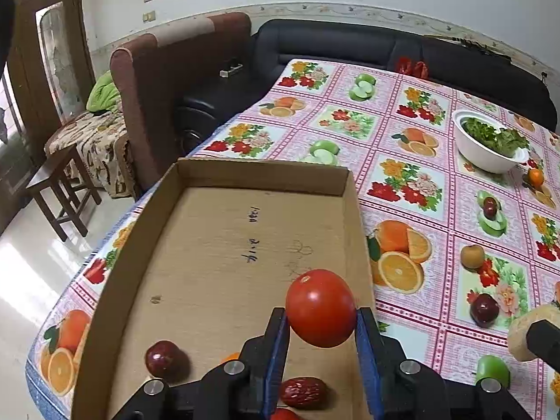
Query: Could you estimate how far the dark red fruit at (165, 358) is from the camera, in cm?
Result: ~15.4cm
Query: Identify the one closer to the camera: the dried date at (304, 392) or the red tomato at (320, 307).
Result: The red tomato
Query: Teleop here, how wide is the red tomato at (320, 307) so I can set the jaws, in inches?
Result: ~1.2in
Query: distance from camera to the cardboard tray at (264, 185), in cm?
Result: ~30.4cm
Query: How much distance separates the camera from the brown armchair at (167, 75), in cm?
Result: ~97.5cm
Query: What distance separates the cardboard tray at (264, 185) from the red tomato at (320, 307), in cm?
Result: ~22.7cm
